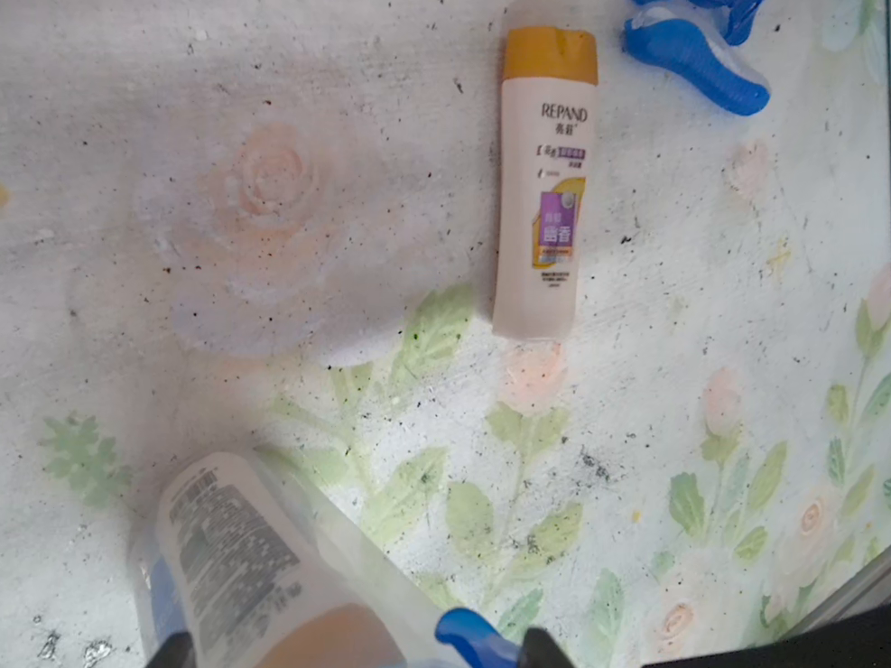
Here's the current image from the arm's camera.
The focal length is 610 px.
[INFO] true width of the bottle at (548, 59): 3.5 cm
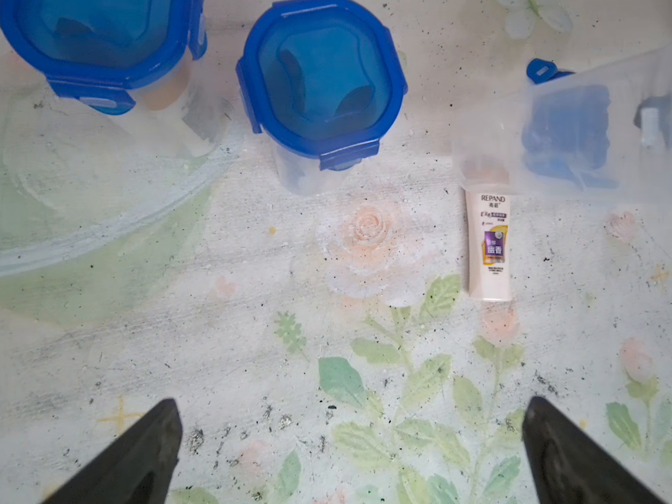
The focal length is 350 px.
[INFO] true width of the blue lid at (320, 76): 8.5 cm
